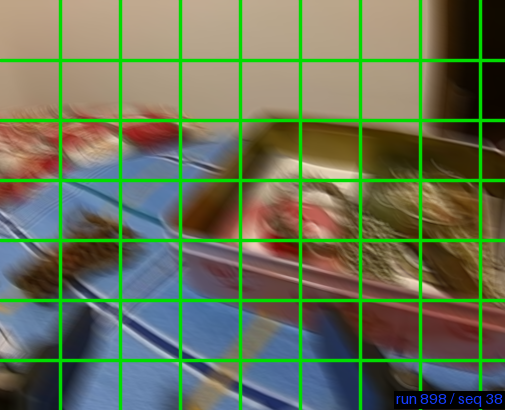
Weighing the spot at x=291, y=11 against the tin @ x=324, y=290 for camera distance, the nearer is the tin @ x=324, y=290.
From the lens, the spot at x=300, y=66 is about 119 centimetres away.
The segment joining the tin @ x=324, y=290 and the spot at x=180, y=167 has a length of 20 centimetres.
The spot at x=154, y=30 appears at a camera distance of 130 centimetres.
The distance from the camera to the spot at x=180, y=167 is 30 centimetres.
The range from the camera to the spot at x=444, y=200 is 20 centimetres.
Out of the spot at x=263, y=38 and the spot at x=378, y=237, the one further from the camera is the spot at x=263, y=38.
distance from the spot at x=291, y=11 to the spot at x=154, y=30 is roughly 61 centimetres
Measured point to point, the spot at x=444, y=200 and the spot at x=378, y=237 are 5 centimetres apart.
